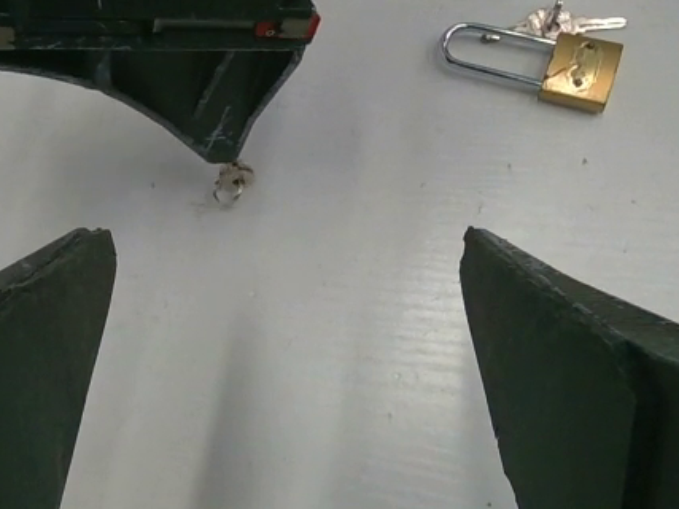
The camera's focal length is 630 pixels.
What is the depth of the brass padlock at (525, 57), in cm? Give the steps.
Physical size ≈ 7.4 cm
Edge pixels: (443, 37), (614, 80)
Size in pixels = √((614 − 443)² + (80 − 37)²) = 176 px
Distance = focal length × physical size / size in pixels = 630 × 7.4 / 176 = 26.5 cm
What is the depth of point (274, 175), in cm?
28.3
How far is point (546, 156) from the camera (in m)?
0.256
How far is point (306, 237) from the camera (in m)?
0.268
